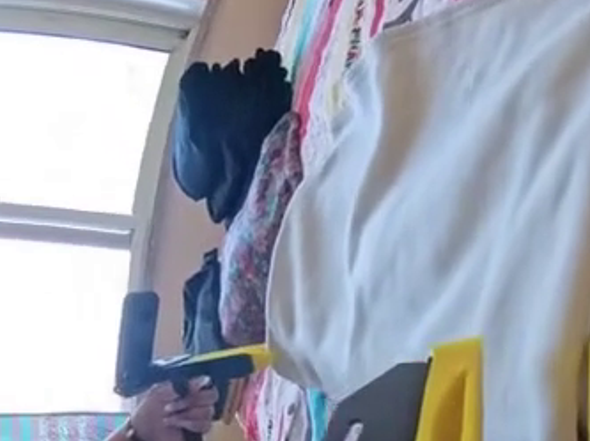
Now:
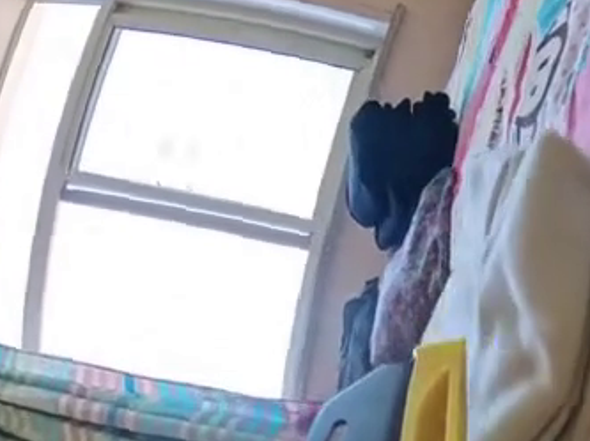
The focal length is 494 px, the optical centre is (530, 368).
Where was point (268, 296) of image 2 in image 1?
[92, 304]
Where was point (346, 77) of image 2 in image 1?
[161, 60]
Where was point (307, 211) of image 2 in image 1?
[127, 207]
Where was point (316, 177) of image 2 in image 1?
[134, 170]
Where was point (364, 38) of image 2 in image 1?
[179, 17]
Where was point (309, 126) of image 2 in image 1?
[125, 116]
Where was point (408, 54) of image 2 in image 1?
[227, 27]
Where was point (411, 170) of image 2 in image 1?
[243, 133]
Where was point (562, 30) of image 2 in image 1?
out of view
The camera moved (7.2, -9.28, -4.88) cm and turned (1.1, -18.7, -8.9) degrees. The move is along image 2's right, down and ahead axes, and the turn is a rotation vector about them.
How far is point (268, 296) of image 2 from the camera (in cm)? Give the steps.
Match in image 1: (92, 304)
Lens distortion: too large to triangulate
Depth by eye ≈ 184.8 cm
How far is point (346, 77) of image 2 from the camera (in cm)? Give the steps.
Match in image 1: (161, 60)
Lens distortion: too large to triangulate
Depth by eye ≈ 175.9 cm
